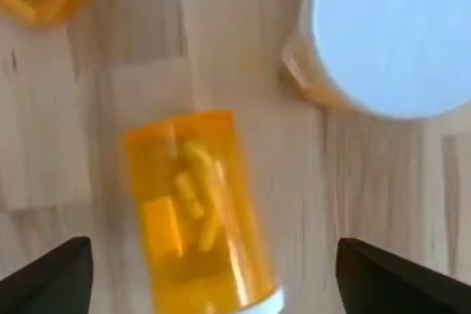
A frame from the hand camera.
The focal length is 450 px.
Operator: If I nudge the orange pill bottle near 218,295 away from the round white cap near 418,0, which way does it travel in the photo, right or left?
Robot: left
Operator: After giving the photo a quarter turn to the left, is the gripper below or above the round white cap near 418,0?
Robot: below
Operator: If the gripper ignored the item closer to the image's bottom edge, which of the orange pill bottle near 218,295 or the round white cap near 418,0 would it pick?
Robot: the round white cap
